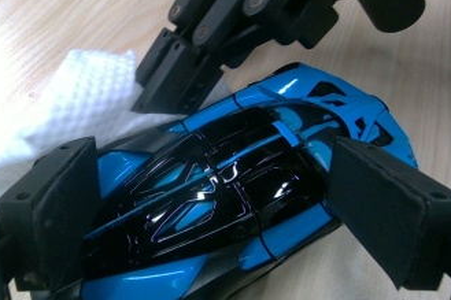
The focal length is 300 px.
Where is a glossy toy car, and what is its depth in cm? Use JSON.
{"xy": [214, 180], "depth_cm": 9.5}
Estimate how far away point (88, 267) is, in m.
0.081
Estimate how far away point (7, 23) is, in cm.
19.3
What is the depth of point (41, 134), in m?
0.090
